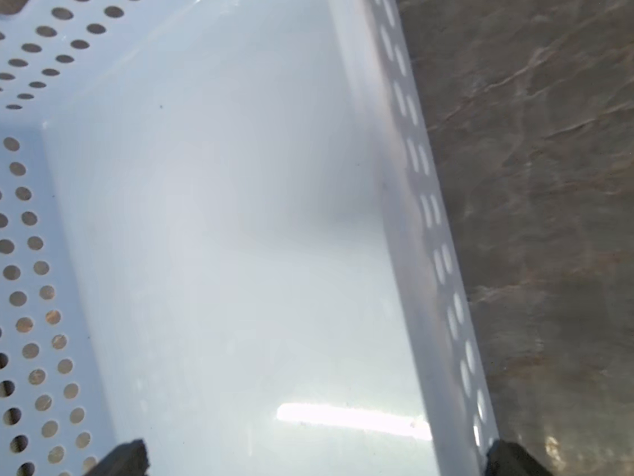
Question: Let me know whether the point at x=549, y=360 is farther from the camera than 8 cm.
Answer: yep

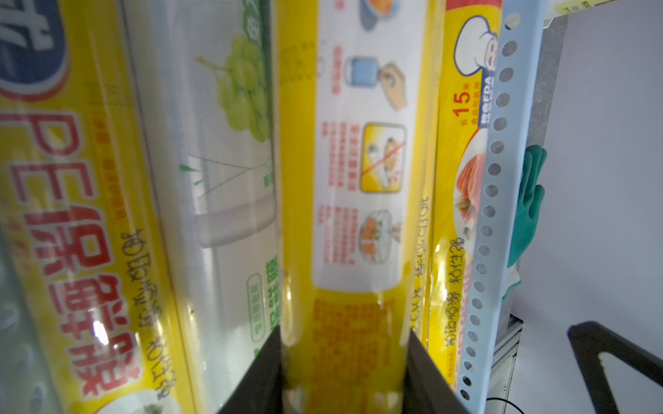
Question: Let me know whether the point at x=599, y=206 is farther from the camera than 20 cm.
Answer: yep

